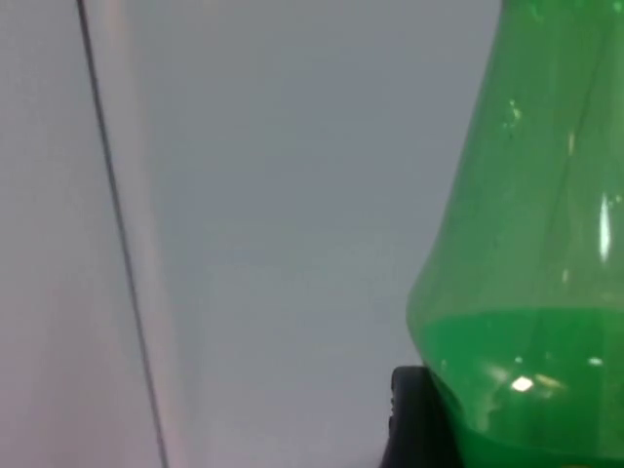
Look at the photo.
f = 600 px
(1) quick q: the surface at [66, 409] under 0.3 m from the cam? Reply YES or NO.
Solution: NO
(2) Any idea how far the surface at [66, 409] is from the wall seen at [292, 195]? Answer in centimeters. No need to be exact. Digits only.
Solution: 23
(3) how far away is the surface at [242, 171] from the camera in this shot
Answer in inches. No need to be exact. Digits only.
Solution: 14
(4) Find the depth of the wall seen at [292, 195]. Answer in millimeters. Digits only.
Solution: 357
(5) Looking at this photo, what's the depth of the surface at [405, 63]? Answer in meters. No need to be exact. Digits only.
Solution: 0.31
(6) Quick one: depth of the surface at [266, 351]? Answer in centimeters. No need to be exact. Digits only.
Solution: 44
